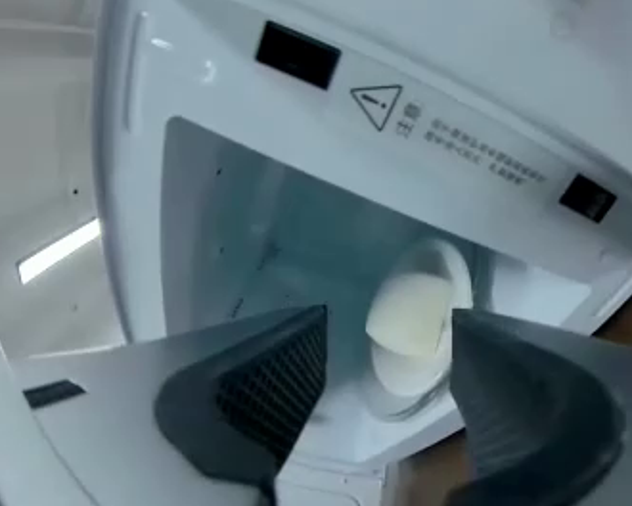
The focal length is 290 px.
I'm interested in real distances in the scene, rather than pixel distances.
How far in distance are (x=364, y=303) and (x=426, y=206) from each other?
1.191ft

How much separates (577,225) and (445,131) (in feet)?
0.206

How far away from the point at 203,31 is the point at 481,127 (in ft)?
0.279

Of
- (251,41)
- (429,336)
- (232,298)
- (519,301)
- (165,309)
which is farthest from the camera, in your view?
(232,298)

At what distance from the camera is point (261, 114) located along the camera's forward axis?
0.262ft

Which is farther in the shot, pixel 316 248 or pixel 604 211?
pixel 316 248

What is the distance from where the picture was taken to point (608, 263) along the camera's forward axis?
83 millimetres

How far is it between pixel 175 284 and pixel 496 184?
0.526ft

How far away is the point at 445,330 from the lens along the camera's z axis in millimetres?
186

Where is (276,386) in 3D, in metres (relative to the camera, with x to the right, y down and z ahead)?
(-0.012, 0.038, 0.085)

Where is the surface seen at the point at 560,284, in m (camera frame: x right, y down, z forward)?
(0.116, 0.023, 0.113)

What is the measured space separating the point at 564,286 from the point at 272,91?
0.496 feet

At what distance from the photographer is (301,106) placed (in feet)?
0.247

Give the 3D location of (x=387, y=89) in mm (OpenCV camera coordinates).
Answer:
(17, -43, 66)

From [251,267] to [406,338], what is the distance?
262 millimetres

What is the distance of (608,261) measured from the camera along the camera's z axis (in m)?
0.082

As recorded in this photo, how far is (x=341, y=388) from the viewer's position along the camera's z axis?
344 mm

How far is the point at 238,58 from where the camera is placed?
71 millimetres

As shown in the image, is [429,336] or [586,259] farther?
[429,336]

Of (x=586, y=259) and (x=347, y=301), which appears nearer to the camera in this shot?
(x=586, y=259)

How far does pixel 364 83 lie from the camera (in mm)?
67

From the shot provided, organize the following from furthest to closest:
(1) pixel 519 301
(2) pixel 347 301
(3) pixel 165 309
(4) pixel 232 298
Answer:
(2) pixel 347 301 > (4) pixel 232 298 > (3) pixel 165 309 > (1) pixel 519 301

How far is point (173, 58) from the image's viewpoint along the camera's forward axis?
7.5 cm
